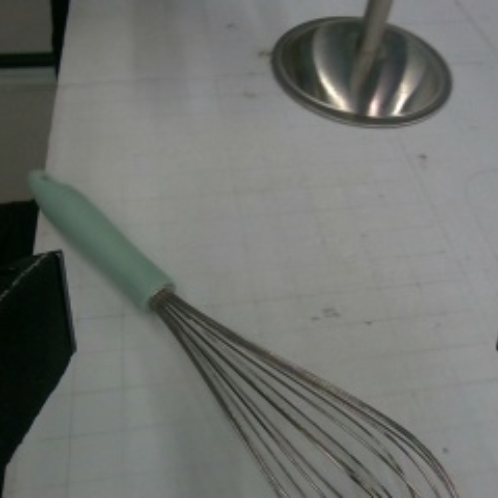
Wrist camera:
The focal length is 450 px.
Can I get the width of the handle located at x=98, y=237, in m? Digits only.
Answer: 0.023
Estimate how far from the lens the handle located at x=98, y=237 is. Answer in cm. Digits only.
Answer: 24.4
